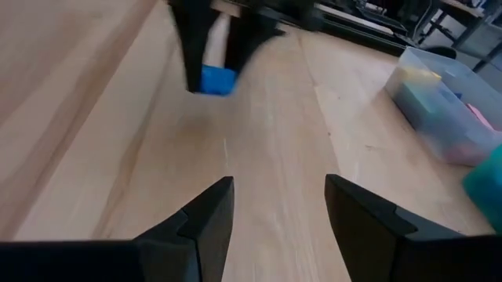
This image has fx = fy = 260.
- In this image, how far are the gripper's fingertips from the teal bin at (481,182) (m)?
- around 0.305m
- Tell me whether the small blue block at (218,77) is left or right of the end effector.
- left
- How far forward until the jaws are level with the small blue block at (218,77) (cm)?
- around 12.8cm
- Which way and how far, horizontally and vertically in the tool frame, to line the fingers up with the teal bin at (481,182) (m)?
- right: 0.248m, then down: 0.087m
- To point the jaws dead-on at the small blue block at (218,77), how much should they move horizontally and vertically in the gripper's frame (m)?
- left: 0.040m, then up: 0.032m
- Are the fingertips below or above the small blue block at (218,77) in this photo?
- below
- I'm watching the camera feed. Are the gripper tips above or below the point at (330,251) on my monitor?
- above
